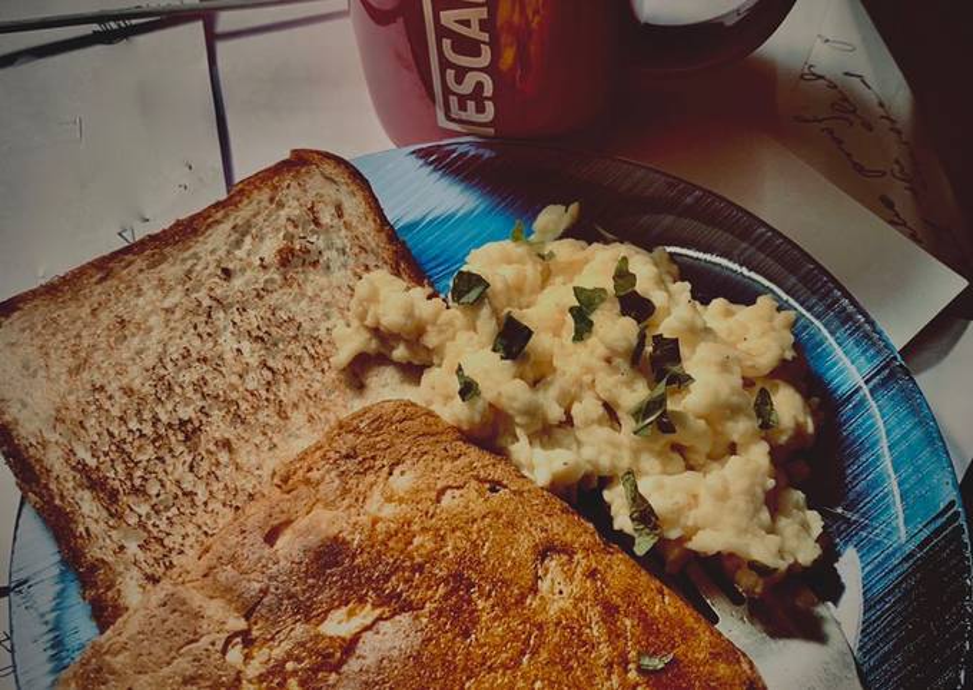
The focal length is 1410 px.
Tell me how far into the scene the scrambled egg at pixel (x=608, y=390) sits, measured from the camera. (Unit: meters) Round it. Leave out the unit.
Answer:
0.35
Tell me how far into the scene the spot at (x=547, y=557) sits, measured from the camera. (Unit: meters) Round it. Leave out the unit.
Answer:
0.34
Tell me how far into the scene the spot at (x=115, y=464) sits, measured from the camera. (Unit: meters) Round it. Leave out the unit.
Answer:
0.37
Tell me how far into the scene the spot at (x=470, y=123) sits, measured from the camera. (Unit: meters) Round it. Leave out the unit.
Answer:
0.41
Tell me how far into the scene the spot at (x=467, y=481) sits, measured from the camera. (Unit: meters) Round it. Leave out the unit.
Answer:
0.34
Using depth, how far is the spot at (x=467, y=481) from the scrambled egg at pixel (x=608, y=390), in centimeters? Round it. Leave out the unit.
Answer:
4
